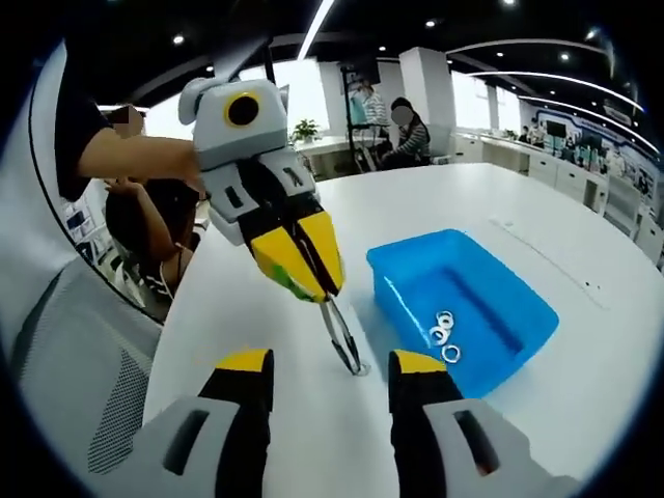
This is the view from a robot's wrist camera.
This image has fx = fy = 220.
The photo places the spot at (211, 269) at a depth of 324 mm.
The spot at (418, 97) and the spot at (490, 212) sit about 4137 mm from each other.
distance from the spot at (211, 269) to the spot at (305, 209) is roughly 272 mm
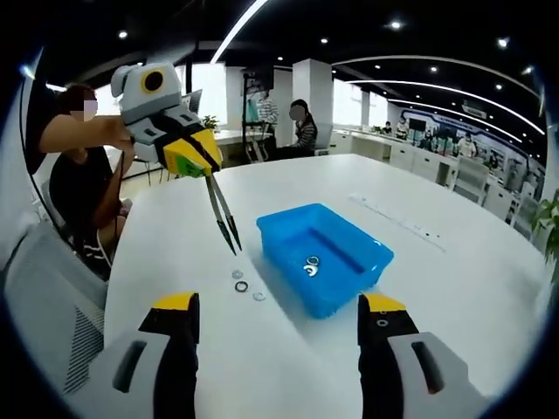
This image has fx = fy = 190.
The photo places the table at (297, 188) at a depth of 522 mm.
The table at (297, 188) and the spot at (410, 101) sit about 7022 mm from each other.
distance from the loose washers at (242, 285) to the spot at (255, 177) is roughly 439 mm
